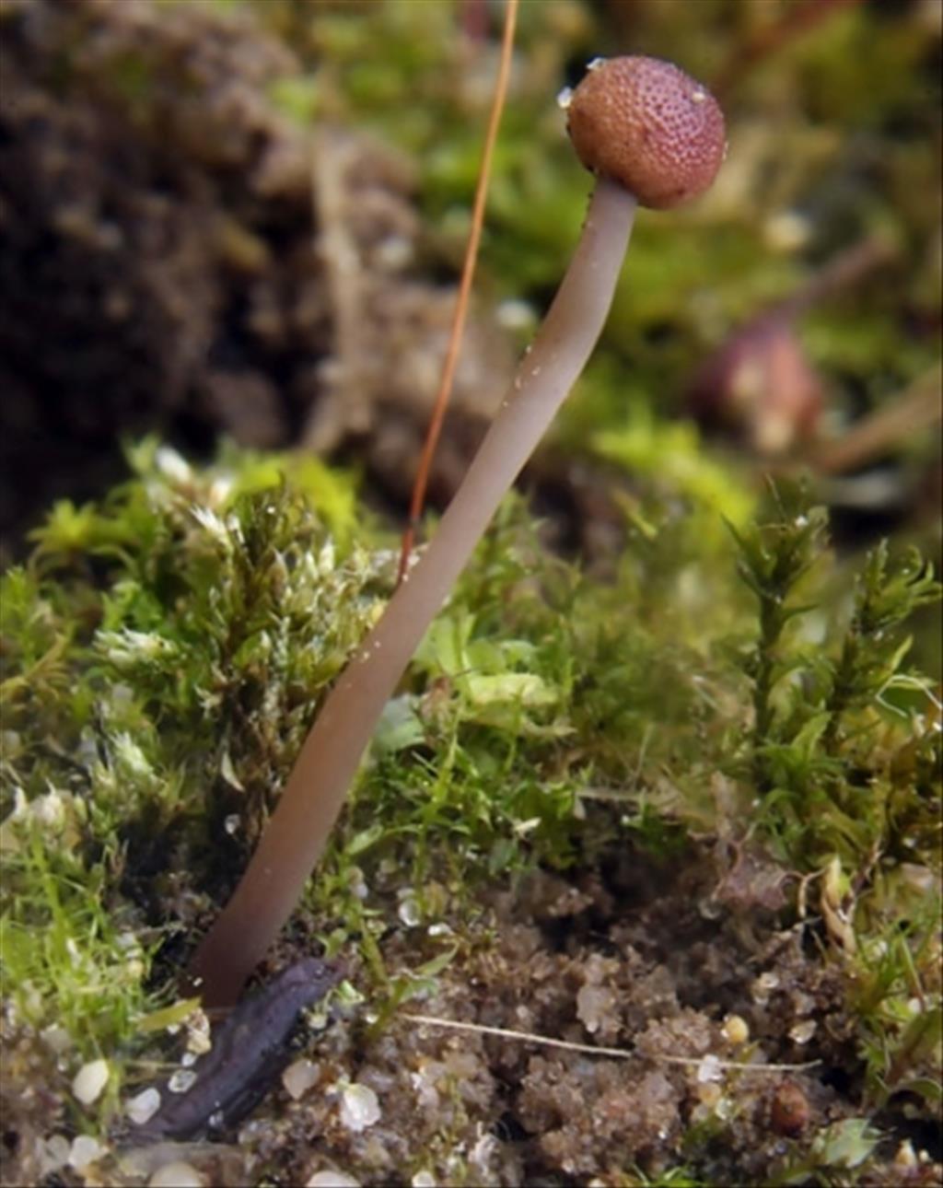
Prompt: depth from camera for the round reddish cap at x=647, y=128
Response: The depth is 2.9 cm.

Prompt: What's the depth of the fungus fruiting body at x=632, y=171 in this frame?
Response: 2.9 cm.

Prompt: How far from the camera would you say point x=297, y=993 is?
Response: That's 3.1 cm.

